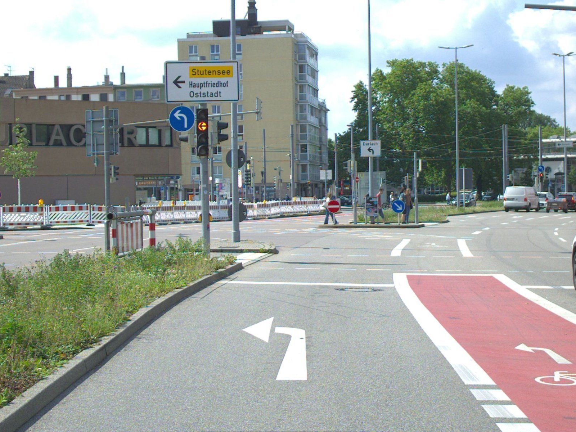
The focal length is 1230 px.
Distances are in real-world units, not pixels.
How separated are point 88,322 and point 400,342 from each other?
329cm

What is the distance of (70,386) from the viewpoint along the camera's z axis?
912 centimetres

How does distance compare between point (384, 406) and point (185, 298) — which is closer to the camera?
point (384, 406)

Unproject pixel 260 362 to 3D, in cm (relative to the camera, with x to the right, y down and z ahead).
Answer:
(-24, 130, 1100)

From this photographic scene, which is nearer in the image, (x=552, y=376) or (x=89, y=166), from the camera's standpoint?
(x=552, y=376)

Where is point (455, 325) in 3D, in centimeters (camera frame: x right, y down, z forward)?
(194, 127, 1431)

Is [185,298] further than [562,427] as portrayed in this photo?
Yes

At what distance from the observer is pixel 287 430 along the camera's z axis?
790cm

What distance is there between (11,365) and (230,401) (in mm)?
1812

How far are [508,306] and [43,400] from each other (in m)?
9.81

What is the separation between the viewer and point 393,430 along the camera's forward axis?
800 cm

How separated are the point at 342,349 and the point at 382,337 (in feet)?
3.93

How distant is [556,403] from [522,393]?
21.0 inches

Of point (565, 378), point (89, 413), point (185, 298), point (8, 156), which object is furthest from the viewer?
point (8, 156)

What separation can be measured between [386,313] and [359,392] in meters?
6.31

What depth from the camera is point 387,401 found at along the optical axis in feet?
29.7

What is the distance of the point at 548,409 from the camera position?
348 inches

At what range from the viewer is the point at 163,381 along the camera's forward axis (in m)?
9.86

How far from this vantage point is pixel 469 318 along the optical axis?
15.3 metres

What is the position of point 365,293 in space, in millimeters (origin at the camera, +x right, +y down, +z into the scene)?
(1183, 1177, 18825)

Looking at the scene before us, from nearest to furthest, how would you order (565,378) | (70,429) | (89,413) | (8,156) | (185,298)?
(70,429), (89,413), (565,378), (185,298), (8,156)

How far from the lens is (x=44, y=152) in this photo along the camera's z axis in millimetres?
67023

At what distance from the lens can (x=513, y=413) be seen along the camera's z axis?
8.64 metres
